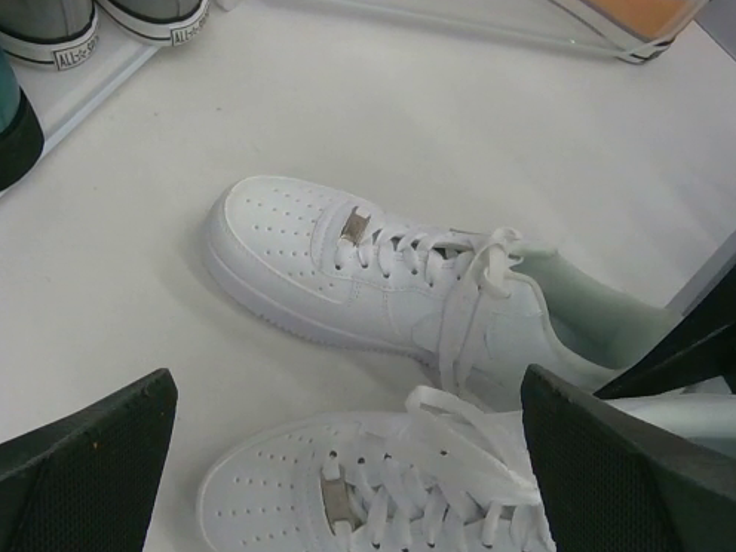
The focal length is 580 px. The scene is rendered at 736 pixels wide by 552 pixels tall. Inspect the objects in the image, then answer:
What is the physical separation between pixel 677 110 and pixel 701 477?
23.38 inches

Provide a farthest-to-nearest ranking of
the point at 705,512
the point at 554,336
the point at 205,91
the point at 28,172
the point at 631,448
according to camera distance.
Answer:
the point at 205,91, the point at 28,172, the point at 554,336, the point at 631,448, the point at 705,512

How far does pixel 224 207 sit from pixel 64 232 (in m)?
0.106

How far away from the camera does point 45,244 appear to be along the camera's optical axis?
0.348 metres

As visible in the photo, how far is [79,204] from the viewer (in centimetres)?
36.5

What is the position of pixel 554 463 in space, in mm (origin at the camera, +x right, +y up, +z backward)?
(40, -40, -123)

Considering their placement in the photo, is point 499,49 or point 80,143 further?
point 499,49

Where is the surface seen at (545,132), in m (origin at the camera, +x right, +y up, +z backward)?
(0.153, 0.123, -0.513)

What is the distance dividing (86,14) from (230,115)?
10.9cm

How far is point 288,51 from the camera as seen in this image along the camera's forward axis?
0.467 metres

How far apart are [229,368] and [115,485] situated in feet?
0.802

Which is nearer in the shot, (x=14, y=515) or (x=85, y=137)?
(x=14, y=515)

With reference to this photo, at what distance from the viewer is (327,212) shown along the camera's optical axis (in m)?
0.338

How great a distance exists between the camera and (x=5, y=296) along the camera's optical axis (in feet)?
1.078

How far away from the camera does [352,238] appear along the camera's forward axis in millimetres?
329

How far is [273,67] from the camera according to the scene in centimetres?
45.5

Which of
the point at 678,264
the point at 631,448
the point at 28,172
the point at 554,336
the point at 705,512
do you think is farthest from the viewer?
the point at 678,264

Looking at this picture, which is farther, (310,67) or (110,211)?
(310,67)

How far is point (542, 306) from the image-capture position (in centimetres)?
30.9

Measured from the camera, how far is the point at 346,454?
0.923 ft

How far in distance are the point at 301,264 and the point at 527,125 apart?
11.00 inches

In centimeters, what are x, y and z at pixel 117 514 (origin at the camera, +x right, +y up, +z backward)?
(-4.9, -4.6, -10.9)

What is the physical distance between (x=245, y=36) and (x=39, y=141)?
0.185 m
